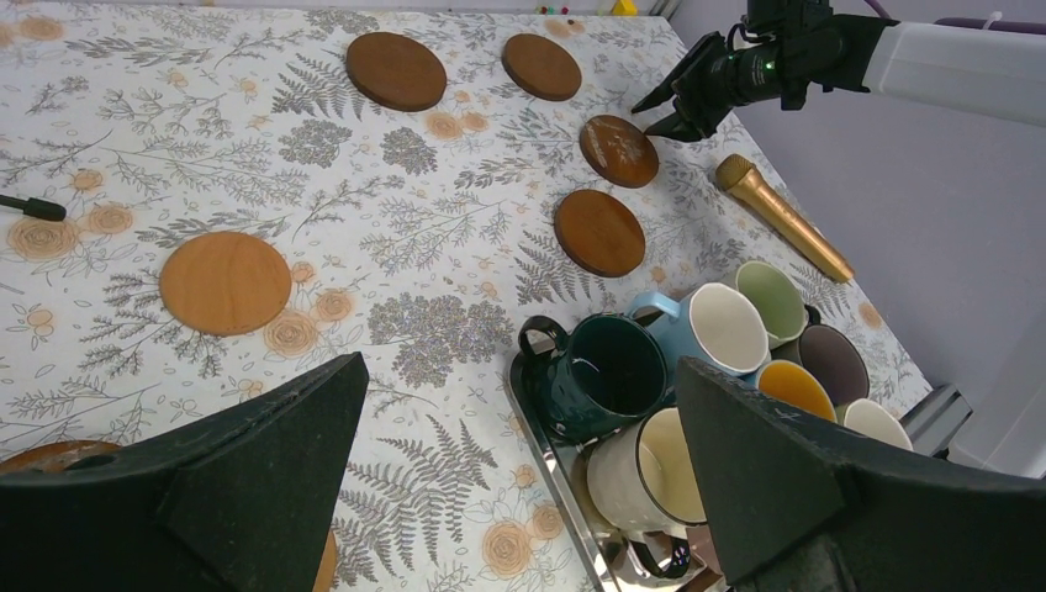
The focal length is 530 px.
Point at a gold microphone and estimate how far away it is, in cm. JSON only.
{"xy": [739, 178], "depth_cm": 69.8}
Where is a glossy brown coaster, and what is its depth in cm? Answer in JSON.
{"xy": [397, 74], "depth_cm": 57.6}
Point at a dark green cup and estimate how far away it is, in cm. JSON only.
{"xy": [601, 379], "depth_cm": 48.8}
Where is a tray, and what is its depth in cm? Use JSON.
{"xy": [560, 469], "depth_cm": 44.1}
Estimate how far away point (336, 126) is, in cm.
52.6
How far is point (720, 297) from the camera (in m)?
0.462
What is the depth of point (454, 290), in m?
0.492
